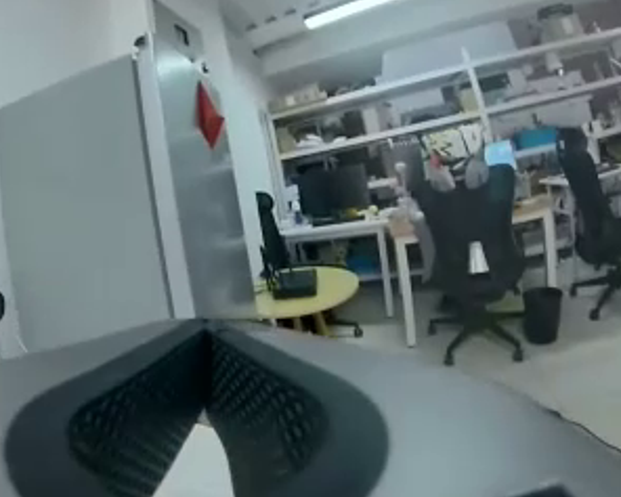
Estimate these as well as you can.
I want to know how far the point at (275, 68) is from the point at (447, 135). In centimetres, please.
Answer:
Approx. 269.2 cm.
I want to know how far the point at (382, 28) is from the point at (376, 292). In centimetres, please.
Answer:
Approx. 280.8 cm.
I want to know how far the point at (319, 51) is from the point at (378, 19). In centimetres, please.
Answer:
Approx. 77.2 cm.
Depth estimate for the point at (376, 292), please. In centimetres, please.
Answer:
Approx. 316.0 cm.
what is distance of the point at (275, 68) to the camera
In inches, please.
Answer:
Approx. 134.9 in.
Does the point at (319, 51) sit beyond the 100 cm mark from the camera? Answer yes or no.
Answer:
Yes.
